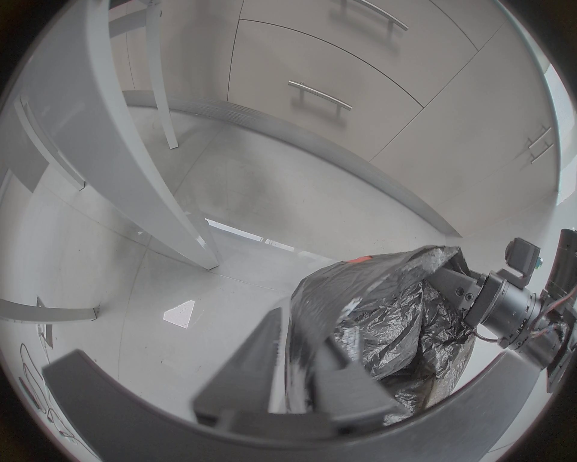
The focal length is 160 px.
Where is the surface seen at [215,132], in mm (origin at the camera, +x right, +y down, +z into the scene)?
(-237, -318, 426)

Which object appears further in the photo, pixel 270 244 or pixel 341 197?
pixel 341 197

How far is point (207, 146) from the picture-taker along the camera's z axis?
0.40 m

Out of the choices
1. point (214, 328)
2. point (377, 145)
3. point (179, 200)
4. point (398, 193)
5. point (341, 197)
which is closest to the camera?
point (214, 328)

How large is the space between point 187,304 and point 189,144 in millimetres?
435

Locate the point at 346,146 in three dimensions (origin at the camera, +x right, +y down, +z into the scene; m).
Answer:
(0.168, -0.244, 0.405)

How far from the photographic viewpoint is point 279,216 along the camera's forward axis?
1.280 ft

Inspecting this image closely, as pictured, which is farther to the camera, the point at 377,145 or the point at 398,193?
the point at 398,193

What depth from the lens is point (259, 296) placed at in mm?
310

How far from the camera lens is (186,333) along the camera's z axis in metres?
0.24

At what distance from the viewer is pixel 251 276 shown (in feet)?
1.05

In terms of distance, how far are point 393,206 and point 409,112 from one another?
0.40 m

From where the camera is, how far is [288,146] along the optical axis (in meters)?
0.50

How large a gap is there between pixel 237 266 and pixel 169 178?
29.2cm

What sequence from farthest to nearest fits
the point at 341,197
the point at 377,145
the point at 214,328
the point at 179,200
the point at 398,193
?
the point at 398,193
the point at 341,197
the point at 377,145
the point at 179,200
the point at 214,328

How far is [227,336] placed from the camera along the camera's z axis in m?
0.26

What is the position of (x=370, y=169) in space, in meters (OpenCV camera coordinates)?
(0.300, -0.222, 0.502)

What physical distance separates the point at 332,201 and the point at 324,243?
0.14m

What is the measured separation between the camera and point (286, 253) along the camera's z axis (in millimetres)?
362

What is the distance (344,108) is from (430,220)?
0.75m

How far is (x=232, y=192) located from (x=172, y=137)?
0.816 ft

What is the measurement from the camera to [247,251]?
335 mm

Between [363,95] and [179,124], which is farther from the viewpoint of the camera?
[179,124]
